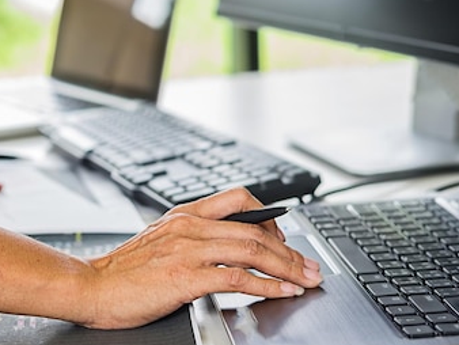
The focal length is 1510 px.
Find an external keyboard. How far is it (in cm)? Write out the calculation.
Pixel: (174, 158)
Edges: (41, 128), (315, 185)
Size in the image = √((315 - 41)² + (185 - 128)²) = 280 px
True size ≈ 29.0 cm
Depth = focal length × true size / size in the image = 1510 × 29.0 / 280 = 156.4 cm
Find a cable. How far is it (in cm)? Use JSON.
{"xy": [390, 179], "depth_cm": 157.5}
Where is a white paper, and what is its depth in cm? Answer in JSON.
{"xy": [49, 200], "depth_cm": 150.3}
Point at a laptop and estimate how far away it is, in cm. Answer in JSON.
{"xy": [84, 40], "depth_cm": 197.4}
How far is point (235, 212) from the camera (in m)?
1.284
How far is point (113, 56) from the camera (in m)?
1.914
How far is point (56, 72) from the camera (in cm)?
202.2
